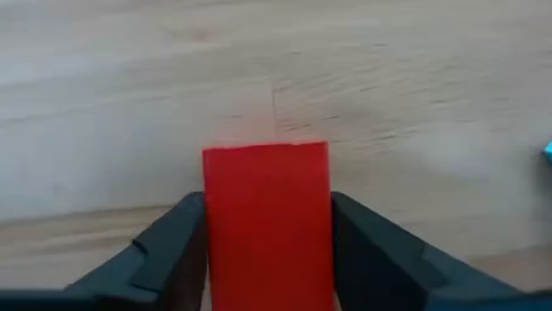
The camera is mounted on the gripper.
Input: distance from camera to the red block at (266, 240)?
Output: About 95 millimeters.
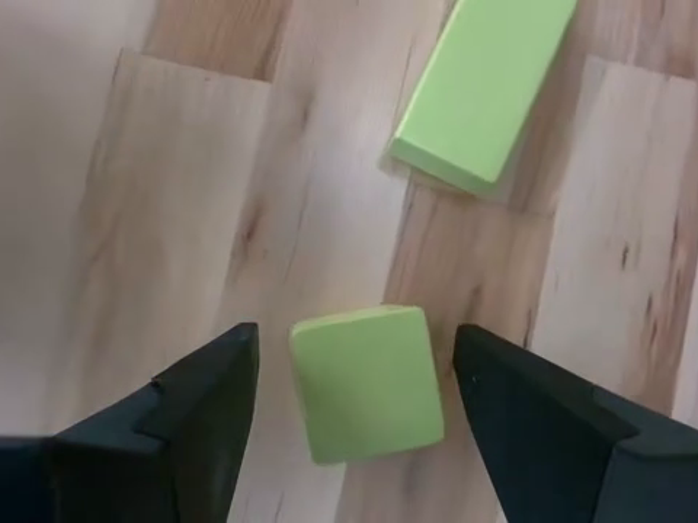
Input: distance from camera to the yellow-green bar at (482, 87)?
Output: About 127 millimeters.
